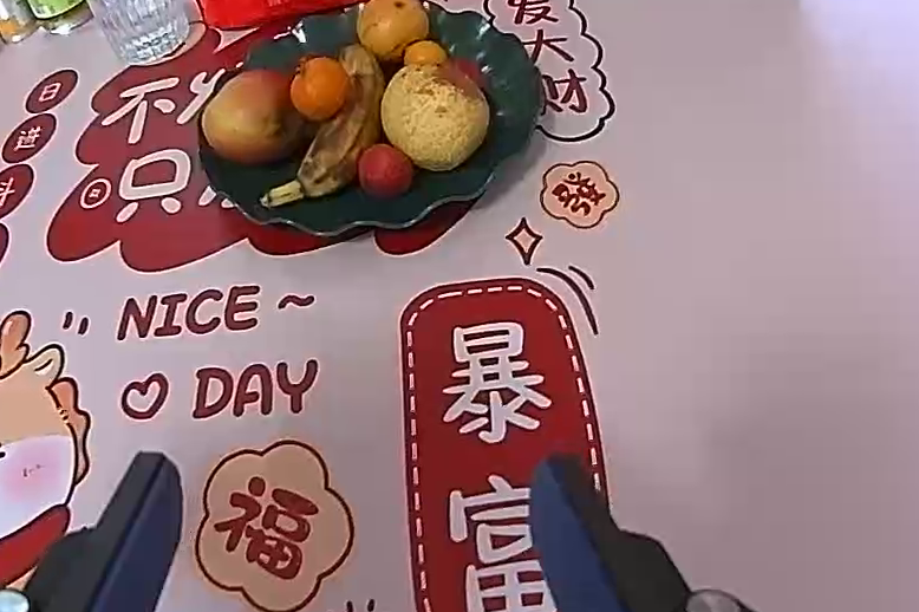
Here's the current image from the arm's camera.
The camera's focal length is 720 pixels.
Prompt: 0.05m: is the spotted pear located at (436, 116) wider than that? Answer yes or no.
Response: Yes.

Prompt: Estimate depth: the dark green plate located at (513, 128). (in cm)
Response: 44.5cm.

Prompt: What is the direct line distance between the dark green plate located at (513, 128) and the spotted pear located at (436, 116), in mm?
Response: 59mm.

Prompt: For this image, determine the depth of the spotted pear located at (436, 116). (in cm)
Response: 41.7cm.

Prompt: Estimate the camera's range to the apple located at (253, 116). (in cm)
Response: 44.5cm.

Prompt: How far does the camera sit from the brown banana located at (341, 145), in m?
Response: 0.443m.

